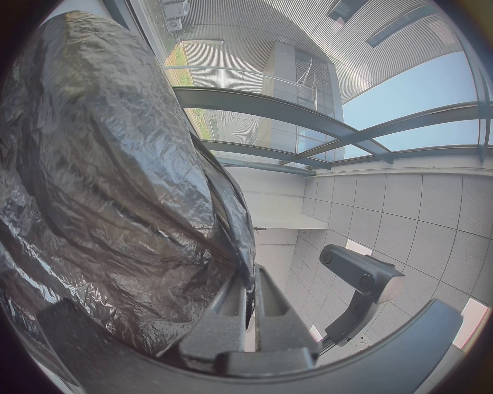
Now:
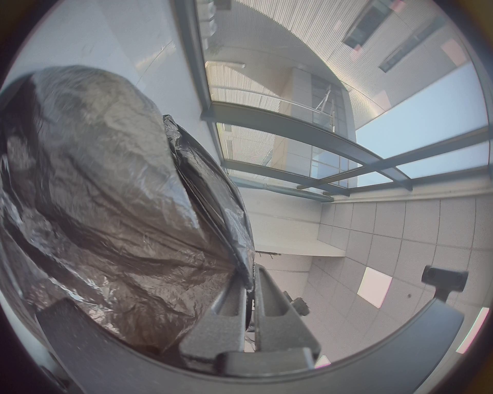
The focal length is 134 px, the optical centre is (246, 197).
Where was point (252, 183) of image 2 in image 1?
[236, 160]
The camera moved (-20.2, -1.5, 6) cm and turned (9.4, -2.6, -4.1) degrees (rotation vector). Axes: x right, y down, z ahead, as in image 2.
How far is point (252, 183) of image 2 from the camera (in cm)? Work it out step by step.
Match in image 1: (236, 160)
Lens distortion: small
Without the rotation = (236, 160) rotated by (-9.4, 2.6, 4.1) degrees = (244, 182)
Shift in x = 244 - 252 = -8 px, too small to triangulate
Depth ~ 329.6 cm
